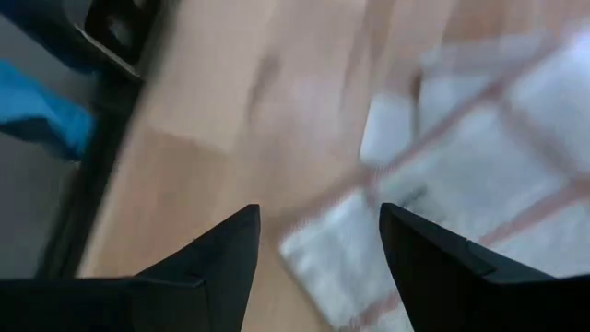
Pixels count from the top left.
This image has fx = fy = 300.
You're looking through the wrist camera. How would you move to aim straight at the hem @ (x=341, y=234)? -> The lateral and vertical move bringing the gripper in line with the hem @ (x=341, y=234) is 1.2 cm right and 2.3 cm down.
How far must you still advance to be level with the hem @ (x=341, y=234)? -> The gripper's remaining advance to be level with the hem @ (x=341, y=234) is 2.4 cm.
